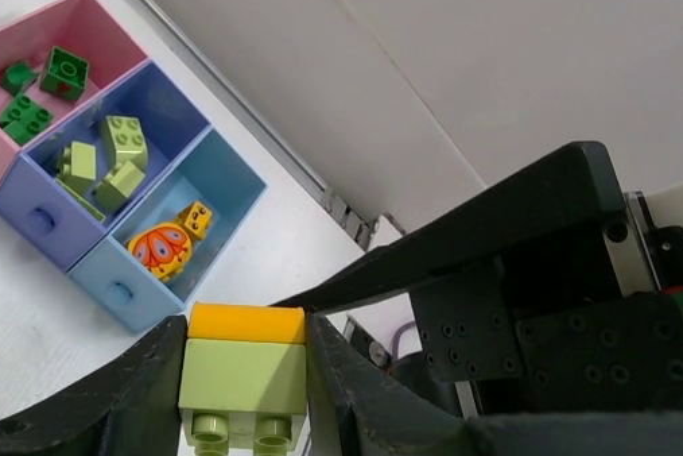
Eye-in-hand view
Would lining up on the green brick near (123,139) mean heading right? (Y/N)
Answer: N
From the fingertips, how far forward (along the gripper axis) is the green brick near (123,139)? Roughly is fine.
Answer: Approximately 0.29 m
